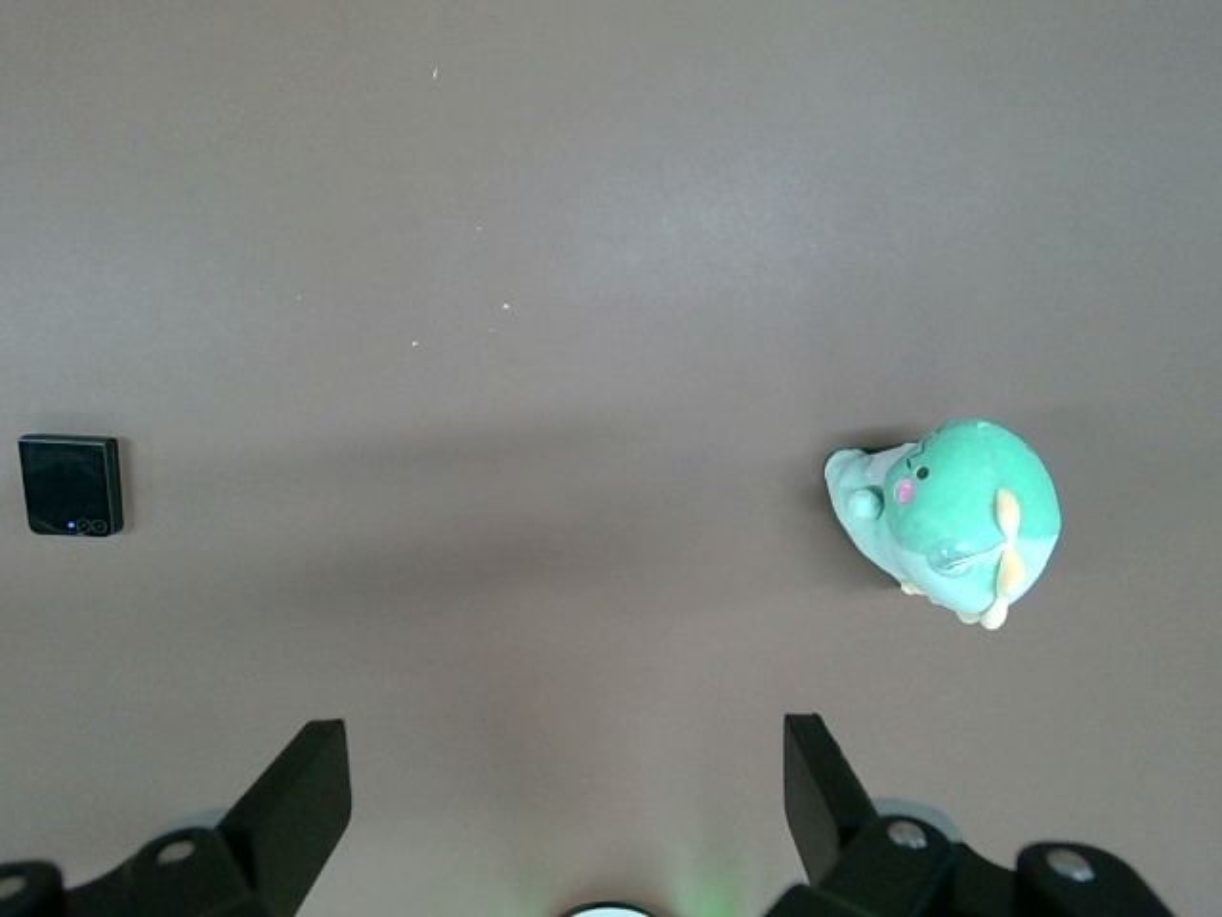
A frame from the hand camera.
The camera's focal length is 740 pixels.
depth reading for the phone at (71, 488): 607 mm
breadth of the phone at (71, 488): 77 mm
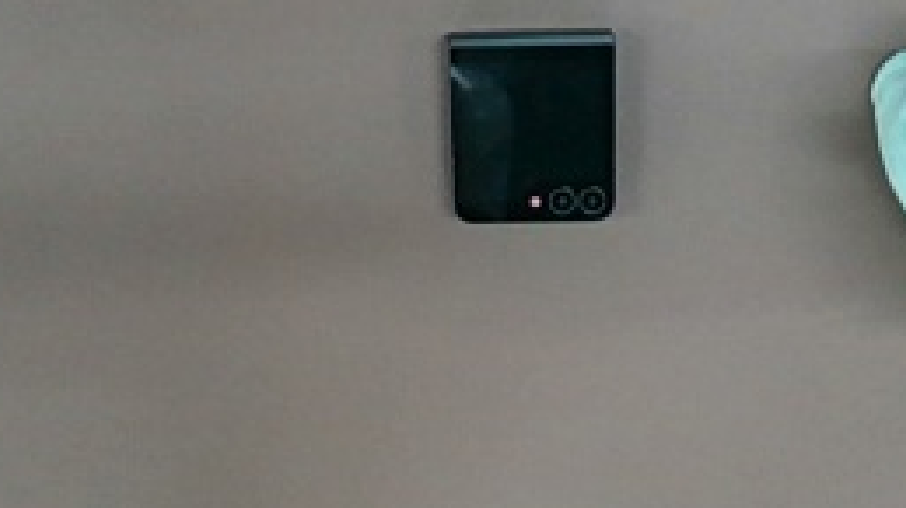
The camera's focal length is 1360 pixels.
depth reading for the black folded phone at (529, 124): 583 mm
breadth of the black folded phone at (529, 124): 70 mm
